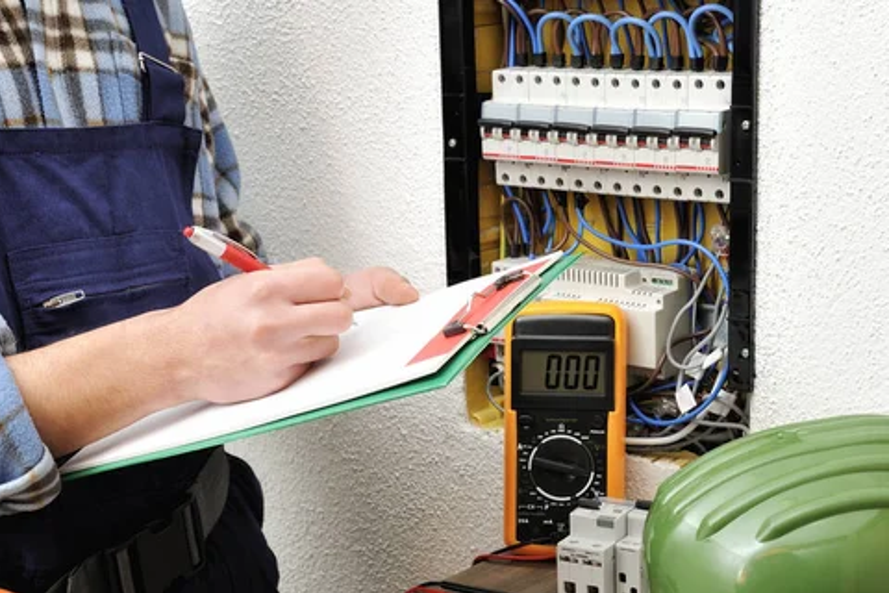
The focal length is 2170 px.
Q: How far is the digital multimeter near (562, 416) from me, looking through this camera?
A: Somewhere near 5.2 feet.
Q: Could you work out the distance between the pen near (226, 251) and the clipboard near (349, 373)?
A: Looks like 0.4 feet.
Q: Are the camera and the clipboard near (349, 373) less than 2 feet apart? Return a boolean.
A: False
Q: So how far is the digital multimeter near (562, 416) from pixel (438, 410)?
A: ~0.7 feet
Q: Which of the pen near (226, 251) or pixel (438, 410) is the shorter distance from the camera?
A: Closer: the pen near (226, 251)
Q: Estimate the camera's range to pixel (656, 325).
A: That's 5.3 feet.
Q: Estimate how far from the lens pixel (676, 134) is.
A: It's 5.1 feet away.
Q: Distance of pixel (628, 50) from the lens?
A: About 5.3 feet from the camera.
